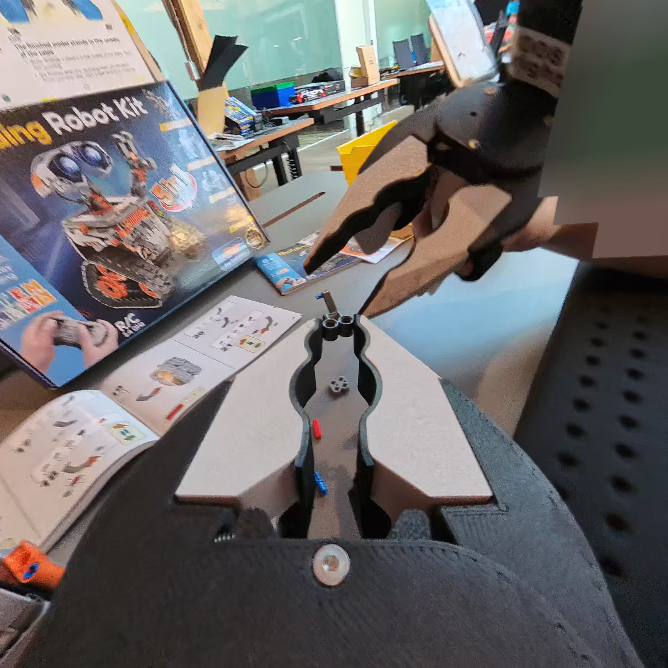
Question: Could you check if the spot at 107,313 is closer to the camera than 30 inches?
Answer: yes

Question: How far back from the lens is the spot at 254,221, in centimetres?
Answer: Close to 46.5 centimetres.

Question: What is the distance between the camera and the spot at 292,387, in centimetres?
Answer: It's roughly 9.2 centimetres from the lens.

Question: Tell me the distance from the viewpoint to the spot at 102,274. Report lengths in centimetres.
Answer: Depth: 33.5 centimetres.

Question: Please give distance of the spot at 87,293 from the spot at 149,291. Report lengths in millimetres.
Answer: roughly 56 millimetres

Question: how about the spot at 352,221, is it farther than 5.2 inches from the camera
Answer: yes

